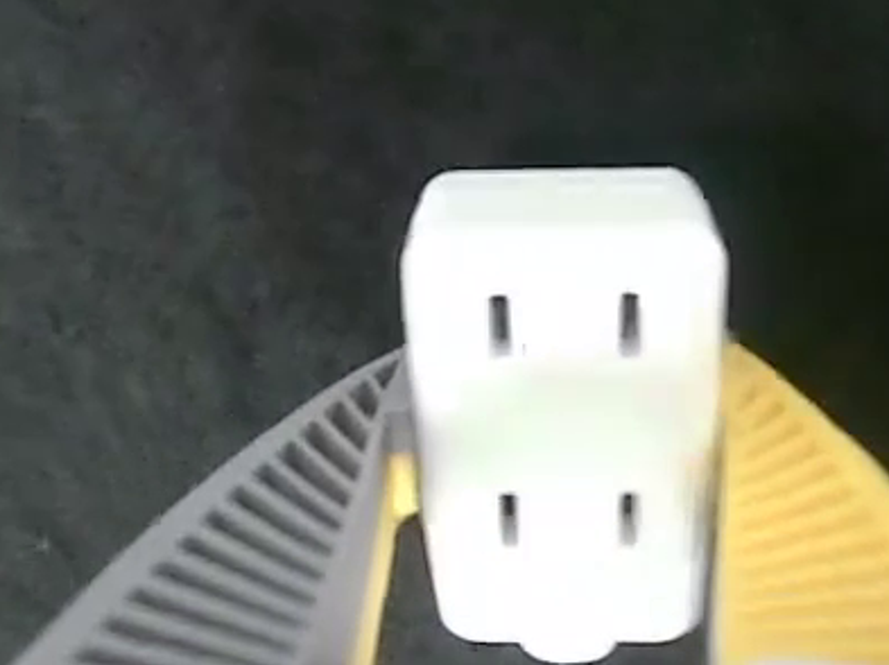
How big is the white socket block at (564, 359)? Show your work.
Actual span: about 5.3 cm
Endpoints: (564, 168), (564, 661)
Span in the image = 661 - 168 = 493 px
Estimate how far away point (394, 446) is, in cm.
10.8
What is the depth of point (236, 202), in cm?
12.3
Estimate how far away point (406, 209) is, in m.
0.122
